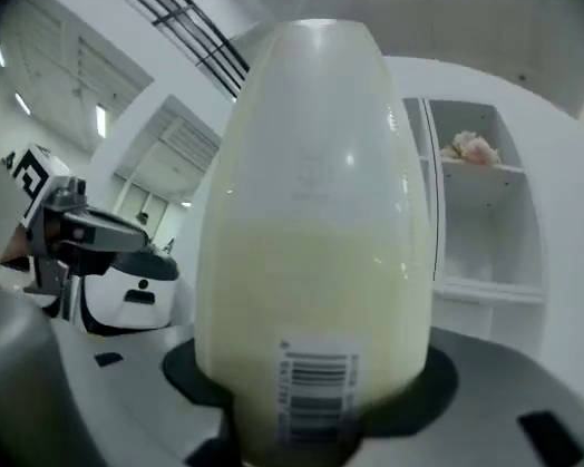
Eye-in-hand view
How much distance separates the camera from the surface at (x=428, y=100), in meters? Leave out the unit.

0.361

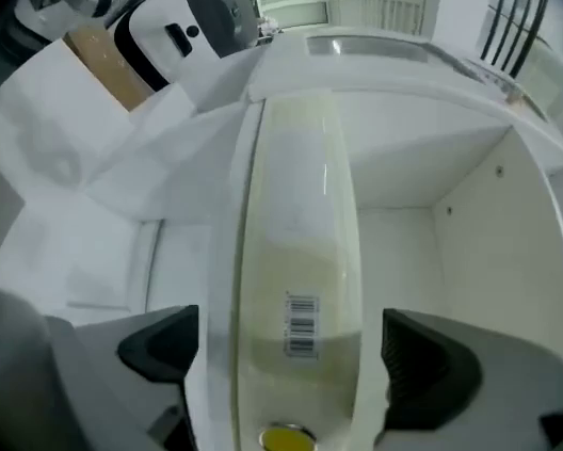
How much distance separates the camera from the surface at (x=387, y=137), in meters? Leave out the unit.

0.149

